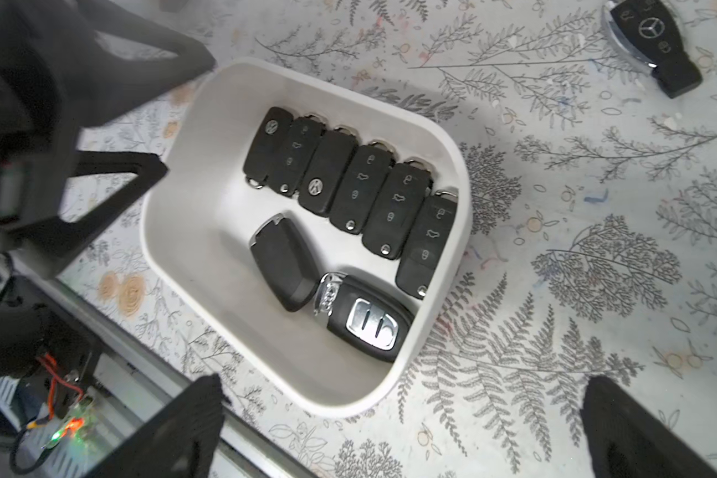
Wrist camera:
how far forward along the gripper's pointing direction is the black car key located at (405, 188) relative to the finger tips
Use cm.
16.9 centimetres in the pointing direction.
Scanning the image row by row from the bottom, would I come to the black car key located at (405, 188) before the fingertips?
No.
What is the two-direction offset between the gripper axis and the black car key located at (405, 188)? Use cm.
Go 0.1 centimetres to the right and 3.0 centimetres down.
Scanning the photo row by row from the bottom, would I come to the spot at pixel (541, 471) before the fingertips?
Yes.
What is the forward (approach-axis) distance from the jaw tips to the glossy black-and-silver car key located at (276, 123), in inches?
Still 9.8 inches.
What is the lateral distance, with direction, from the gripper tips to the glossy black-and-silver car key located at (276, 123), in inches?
Should be 4.4 inches to the left.
